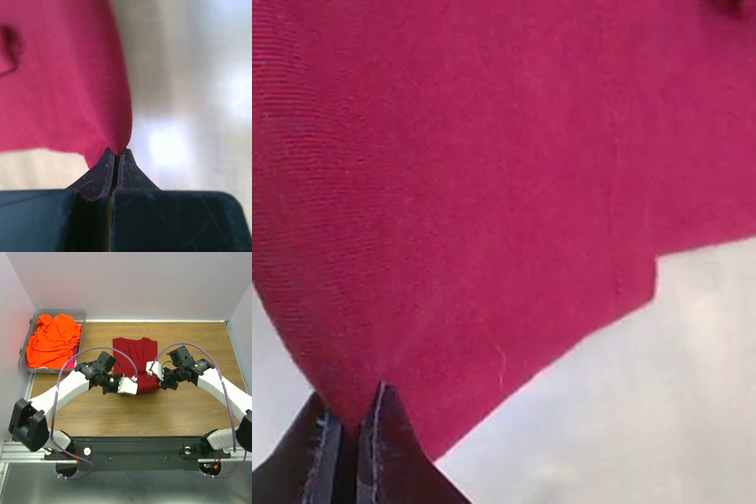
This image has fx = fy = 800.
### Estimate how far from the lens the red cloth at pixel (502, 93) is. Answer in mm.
approx. 245 mm

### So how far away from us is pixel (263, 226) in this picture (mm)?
approx. 143 mm

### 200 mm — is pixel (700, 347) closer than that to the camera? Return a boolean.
false

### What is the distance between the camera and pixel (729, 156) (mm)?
approx. 282 mm

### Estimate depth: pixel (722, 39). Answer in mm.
approx. 275 mm

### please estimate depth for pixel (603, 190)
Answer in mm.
approx. 272 mm

